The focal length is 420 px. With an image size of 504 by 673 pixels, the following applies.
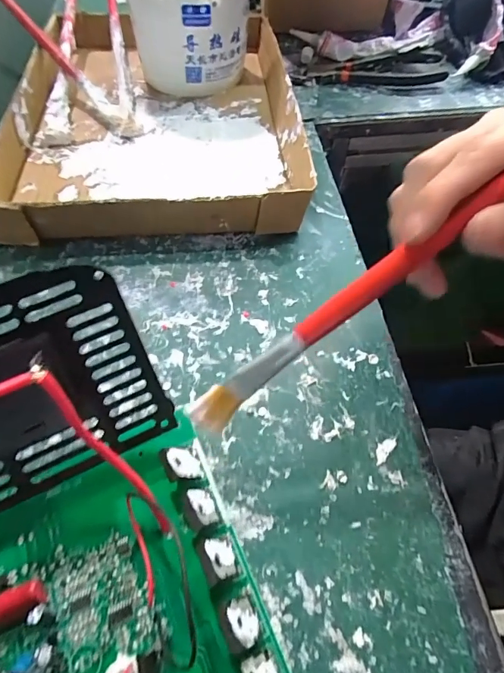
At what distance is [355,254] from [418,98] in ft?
0.732

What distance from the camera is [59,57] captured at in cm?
36.2

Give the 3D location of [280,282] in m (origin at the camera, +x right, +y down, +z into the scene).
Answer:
(0.019, -0.037, 0.283)

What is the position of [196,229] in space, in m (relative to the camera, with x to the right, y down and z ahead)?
(-0.040, -0.077, 0.295)

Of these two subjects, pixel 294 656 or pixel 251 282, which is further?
pixel 251 282

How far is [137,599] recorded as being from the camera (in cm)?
18.6

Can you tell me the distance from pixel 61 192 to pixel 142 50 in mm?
173

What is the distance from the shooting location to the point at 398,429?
9.15 inches

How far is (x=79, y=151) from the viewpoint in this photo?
1.121ft

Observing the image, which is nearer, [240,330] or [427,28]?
[240,330]

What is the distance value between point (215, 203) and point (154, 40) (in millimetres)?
197

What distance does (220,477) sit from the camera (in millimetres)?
217

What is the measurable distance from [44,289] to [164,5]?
0.294 m

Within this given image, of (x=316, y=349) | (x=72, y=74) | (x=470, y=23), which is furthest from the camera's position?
(x=470, y=23)

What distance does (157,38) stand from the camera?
0.346 metres

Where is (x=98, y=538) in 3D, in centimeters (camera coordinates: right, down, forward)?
(-6.9, 9.0, 19.7)

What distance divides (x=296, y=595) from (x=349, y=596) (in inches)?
0.90

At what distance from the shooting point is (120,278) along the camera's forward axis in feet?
0.913

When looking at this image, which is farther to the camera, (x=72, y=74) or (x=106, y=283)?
(x=72, y=74)

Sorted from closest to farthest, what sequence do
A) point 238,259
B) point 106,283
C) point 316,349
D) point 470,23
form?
1. point 106,283
2. point 316,349
3. point 238,259
4. point 470,23

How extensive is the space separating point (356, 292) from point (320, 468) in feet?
0.325

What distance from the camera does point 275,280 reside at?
0.931ft

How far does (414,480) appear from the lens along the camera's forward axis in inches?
8.66
